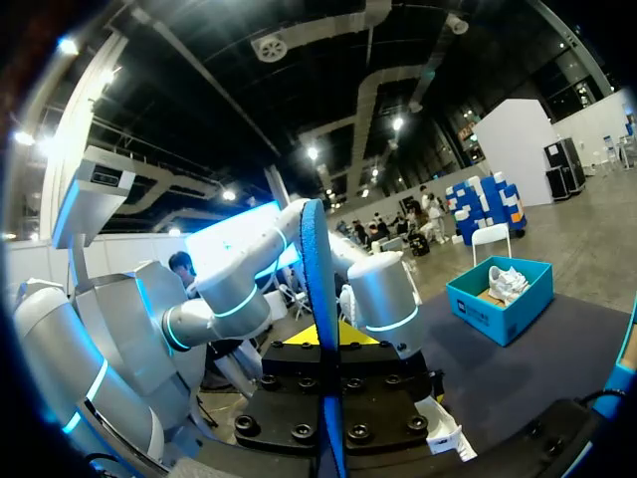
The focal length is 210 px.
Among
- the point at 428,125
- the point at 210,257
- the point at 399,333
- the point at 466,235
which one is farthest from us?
the point at 428,125

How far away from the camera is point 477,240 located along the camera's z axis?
1743 millimetres

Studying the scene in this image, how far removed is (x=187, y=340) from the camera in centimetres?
39.8

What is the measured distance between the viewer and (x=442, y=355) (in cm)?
56.3

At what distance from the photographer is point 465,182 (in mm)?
3729

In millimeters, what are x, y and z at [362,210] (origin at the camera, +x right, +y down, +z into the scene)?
(899, -1016, 6087)

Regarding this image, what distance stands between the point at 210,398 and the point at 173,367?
2.51 metres

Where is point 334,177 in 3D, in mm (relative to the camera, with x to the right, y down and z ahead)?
(81, -2076, 6240)

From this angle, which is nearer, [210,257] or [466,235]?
[210,257]

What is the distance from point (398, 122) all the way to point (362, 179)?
6.990 feet

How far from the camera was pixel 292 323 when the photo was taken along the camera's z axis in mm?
3896

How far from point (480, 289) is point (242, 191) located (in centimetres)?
560.3

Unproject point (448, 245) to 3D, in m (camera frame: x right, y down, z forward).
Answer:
(2.893, 0.010, 4.663)

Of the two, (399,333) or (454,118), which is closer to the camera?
(399,333)

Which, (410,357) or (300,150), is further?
(300,150)

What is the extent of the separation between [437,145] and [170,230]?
313.84 inches

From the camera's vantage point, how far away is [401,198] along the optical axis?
237.70 inches

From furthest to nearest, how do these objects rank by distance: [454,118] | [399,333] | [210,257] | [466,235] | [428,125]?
[428,125] > [454,118] > [466,235] > [210,257] > [399,333]

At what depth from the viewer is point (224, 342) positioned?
54.33 inches

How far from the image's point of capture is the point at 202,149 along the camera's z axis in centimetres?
327.5

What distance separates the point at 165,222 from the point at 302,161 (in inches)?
155.60

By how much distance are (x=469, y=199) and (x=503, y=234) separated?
2662 millimetres

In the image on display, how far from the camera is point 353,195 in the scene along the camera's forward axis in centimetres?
632.9
